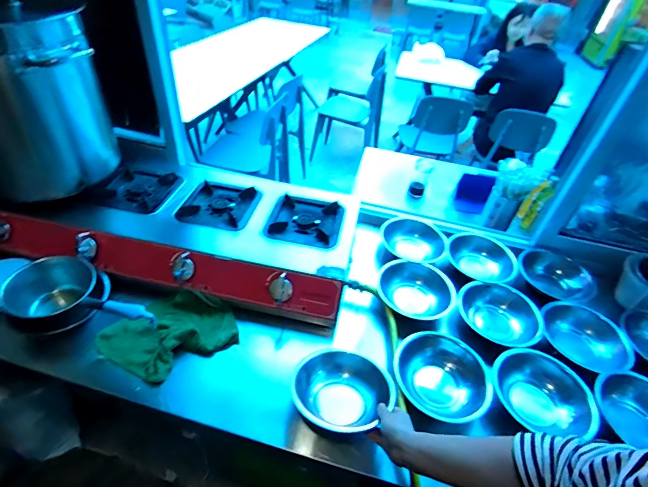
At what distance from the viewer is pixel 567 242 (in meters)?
0.989

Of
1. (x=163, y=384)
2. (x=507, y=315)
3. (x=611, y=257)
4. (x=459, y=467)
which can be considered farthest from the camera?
(x=611, y=257)

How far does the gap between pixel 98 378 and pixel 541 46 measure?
2.425m

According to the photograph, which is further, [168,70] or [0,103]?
[168,70]

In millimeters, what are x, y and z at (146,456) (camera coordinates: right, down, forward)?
(-608, 727, 1240)

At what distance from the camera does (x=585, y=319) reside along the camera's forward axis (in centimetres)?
85.2

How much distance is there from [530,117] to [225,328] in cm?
193.8

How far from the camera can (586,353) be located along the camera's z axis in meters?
0.794

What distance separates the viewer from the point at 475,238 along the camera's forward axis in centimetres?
102.7

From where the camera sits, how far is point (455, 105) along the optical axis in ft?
7.028

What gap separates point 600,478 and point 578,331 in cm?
65.8

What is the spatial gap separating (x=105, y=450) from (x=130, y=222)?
2.802 ft

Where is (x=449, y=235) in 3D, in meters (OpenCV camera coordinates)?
(0.369, -0.022, 1.066)

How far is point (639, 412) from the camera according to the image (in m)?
0.709

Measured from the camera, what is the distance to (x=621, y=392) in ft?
2.377

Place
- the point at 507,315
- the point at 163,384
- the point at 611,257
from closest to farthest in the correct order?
the point at 163,384 < the point at 507,315 < the point at 611,257

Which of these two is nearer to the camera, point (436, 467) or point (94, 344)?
point (436, 467)

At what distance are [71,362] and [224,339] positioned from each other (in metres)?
0.284

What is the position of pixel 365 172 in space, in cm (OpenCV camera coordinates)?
(18.2, -31.7, 161.1)

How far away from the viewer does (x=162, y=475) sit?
3.997 feet

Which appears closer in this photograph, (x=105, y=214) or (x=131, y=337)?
(x=131, y=337)

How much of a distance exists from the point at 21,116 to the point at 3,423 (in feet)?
3.060

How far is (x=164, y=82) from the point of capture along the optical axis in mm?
1014
